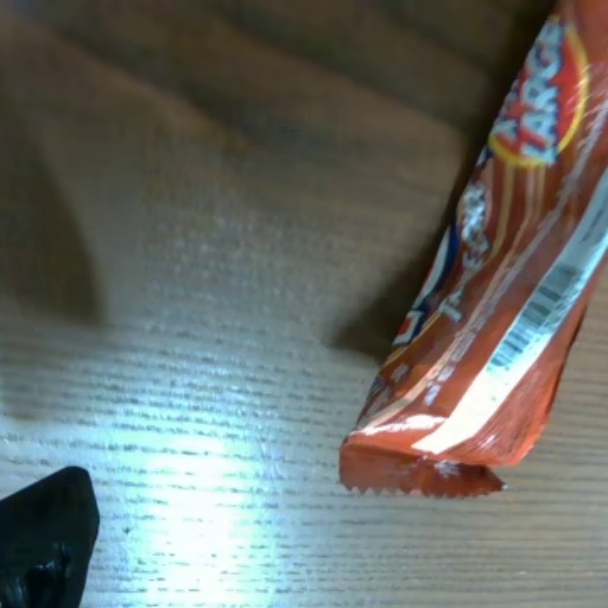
1. Determine the left-right offset of the red-orange snack bar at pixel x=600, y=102 from the fingertips.
[1] left: 5 centimeters
[2] right: 5 centimeters
[2]
2. by how far is the red-orange snack bar above or below the gripper axis in the wrist cam image
[1] up: 6 centimeters
[2] down: 6 centimeters
[1]
3. How far ahead of the fingertips, in the direction they point, is the red-orange snack bar? A rough figure will do.
5 centimeters.
